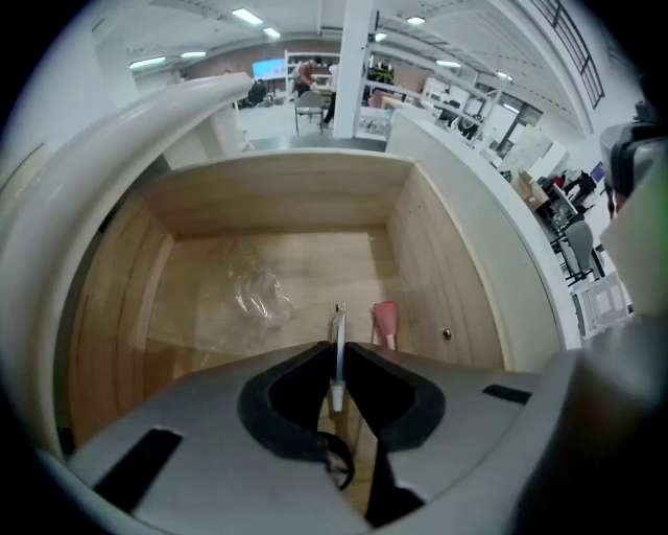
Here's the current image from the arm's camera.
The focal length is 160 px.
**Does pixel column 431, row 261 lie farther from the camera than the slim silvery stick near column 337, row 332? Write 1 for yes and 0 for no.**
0

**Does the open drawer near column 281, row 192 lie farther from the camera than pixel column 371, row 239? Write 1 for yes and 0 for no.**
0

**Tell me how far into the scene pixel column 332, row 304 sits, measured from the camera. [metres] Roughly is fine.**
Somewhere near 0.13 metres.

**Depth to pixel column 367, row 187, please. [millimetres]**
The camera is 120 millimetres from pixel column 367, row 187.

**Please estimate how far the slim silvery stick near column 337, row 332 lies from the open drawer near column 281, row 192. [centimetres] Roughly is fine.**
I get 12 centimetres.

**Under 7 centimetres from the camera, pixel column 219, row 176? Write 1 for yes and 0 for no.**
0

